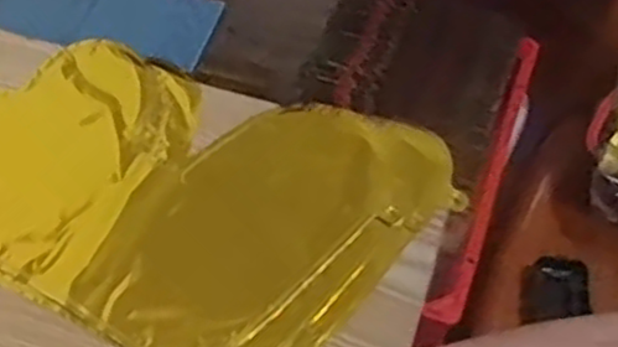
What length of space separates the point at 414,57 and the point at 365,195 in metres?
0.412

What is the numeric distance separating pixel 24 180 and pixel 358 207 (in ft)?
0.753

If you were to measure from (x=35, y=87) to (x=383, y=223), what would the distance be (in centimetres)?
27.1

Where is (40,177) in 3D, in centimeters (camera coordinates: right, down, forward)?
(-18.5, 0.3, 57.4)

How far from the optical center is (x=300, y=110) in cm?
61.9

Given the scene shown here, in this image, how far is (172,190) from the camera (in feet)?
1.897

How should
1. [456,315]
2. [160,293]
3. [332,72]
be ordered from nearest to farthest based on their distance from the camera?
[160,293]
[456,315]
[332,72]

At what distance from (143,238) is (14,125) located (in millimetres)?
133

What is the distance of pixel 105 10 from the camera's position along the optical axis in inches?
27.50

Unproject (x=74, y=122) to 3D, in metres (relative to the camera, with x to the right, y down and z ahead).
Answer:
(-0.168, -0.037, 0.600)

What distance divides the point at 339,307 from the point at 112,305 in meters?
0.143

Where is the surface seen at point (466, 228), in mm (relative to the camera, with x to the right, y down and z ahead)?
(162, 57, 922)

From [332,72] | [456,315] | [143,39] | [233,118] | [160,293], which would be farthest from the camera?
[332,72]

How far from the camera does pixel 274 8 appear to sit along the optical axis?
1.002 m

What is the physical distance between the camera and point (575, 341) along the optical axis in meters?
0.498

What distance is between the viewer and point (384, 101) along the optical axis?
0.939 metres

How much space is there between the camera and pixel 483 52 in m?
0.997

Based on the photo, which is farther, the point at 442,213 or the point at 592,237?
the point at 592,237

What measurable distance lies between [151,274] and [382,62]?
486 millimetres

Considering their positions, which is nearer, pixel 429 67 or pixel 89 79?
pixel 89 79

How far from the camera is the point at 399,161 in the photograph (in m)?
0.608

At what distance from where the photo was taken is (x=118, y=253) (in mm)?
548

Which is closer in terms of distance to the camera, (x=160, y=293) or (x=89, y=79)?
(x=160, y=293)
